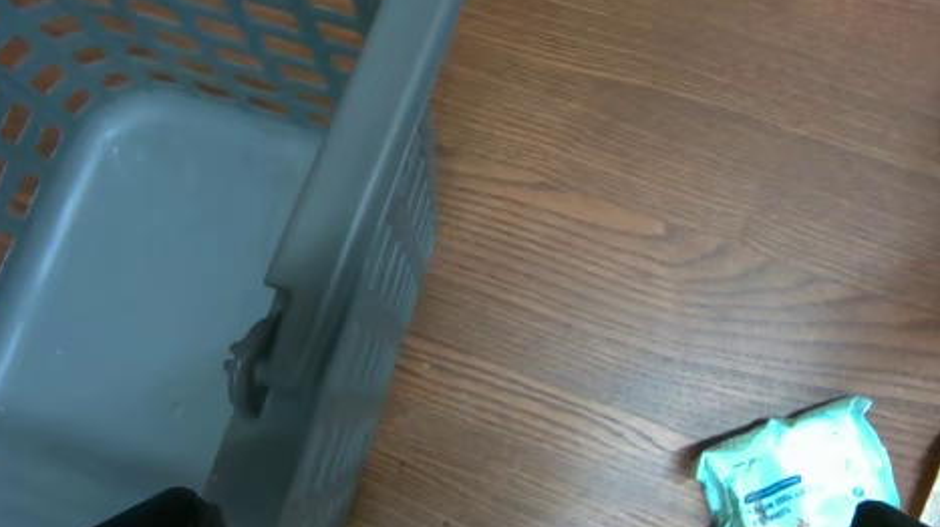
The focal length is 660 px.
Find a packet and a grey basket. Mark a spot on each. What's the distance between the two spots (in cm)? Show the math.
Packet: pixel (790, 475), depth ≈ 36.6 cm
Grey basket: pixel (131, 75), depth ≈ 38.2 cm
Offset in the image plane ≈ 44.5 cm
Depth offset = 38.2 − 36.6 = 1.6 cm
Total distance = √(offset in the image plane² + depth offset²) = √(44.5² + 1.6²) = 44.5 cm
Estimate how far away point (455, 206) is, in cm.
42.0
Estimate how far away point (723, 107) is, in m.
0.43
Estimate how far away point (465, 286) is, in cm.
41.0
